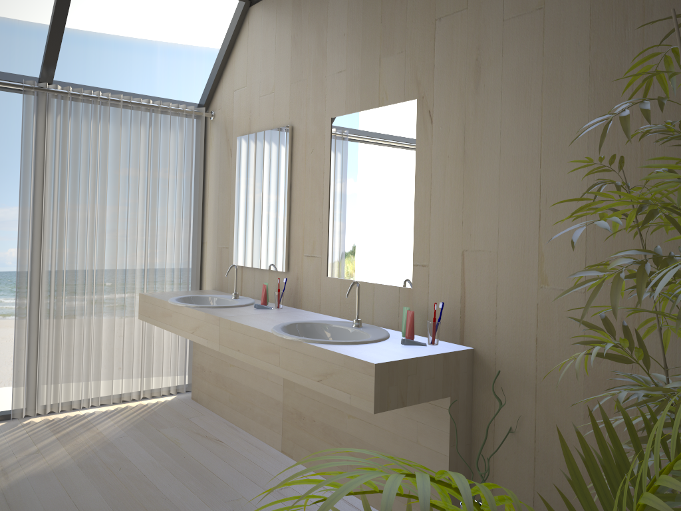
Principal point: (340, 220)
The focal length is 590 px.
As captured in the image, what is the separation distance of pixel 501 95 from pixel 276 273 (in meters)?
1.83

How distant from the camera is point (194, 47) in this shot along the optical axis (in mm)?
14113

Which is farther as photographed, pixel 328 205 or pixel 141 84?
pixel 141 84

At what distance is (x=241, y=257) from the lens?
391 cm

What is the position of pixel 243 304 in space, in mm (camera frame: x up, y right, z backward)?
(-492, -565, -3437)

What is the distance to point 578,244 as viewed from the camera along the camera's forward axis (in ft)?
6.70

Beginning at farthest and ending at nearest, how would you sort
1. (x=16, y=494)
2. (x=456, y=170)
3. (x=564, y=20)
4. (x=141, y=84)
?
(x=141, y=84)
(x=16, y=494)
(x=456, y=170)
(x=564, y=20)

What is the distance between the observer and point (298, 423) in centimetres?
312

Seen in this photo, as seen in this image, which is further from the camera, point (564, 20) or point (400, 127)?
point (400, 127)

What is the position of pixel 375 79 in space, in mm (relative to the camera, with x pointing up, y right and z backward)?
(698, 173, -2923)

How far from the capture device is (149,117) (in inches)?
161

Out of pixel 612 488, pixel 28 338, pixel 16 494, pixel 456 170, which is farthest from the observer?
pixel 28 338

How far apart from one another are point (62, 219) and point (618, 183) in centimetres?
341

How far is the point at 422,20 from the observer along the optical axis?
2675mm

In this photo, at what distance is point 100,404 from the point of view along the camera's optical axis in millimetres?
3984

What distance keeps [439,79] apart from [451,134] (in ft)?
0.86

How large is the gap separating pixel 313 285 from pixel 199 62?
12062 mm

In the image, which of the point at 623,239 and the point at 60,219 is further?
the point at 60,219

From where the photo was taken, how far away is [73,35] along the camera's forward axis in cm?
1312

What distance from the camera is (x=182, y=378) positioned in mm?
4240

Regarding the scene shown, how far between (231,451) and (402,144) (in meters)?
1.92

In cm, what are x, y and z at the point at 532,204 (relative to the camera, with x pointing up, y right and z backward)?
(6, 71, -219)

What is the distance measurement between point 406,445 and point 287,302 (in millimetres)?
1257
